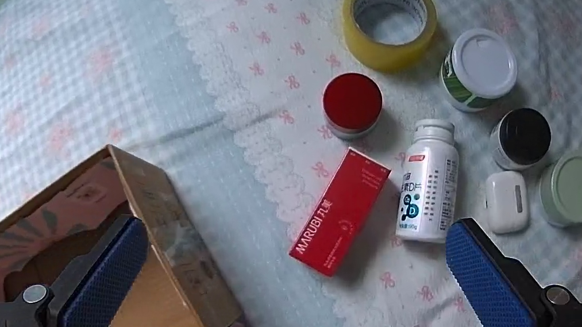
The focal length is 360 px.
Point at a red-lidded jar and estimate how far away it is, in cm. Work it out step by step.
Pixel: (351, 104)
Endpoints: (342, 74), (363, 136)
Apparent span = sqrt((363 - 342)^2 + (136 - 74)^2) = 65 px
Real span: about 5.7 cm
Distance = focal length * real span / apparent span = 360 * 5.7 / 65 = 31.6 cm
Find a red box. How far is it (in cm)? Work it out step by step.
Pixel: (340, 222)
Endpoints: (310, 266), (372, 160)
Apparent span = sqrt((372 - 310)^2 + (266 - 160)^2) = 123 px
Real span: about 10.1 cm
Distance = focal length * real span / apparent span = 360 * 10.1 / 123 = 29.6 cm
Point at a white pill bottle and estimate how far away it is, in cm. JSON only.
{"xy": [429, 190], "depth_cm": 26.8}
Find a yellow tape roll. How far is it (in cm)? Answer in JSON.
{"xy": [390, 20], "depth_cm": 36.5}
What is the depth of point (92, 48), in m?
0.398
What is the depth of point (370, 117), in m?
0.299
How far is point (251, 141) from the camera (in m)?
0.341
